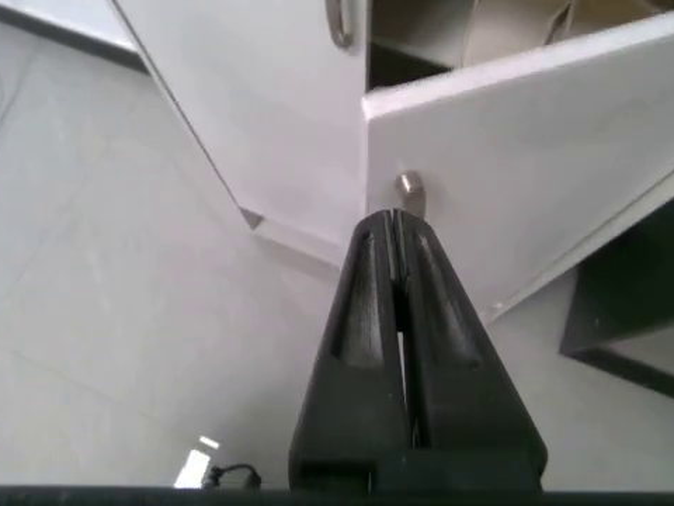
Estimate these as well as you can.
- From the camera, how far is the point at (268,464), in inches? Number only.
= 37.3
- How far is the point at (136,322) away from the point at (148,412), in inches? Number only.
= 7.7
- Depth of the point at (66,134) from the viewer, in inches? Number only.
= 45.7
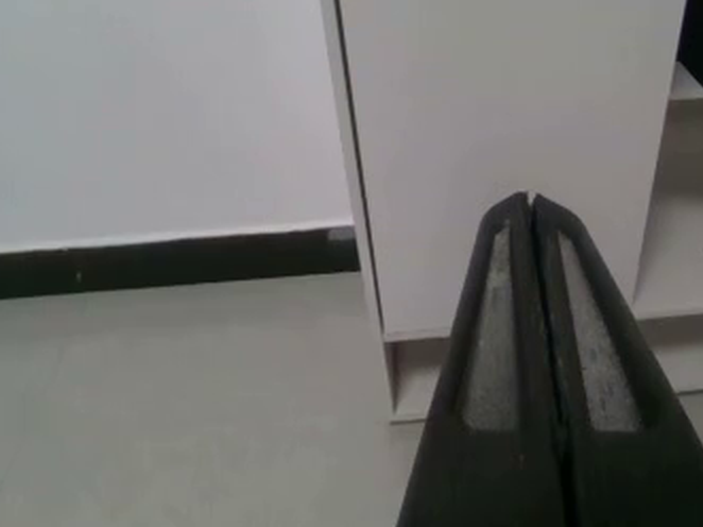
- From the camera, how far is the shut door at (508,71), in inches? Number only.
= 19.2
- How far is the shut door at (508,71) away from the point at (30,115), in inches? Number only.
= 23.1
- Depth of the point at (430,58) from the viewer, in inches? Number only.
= 18.9
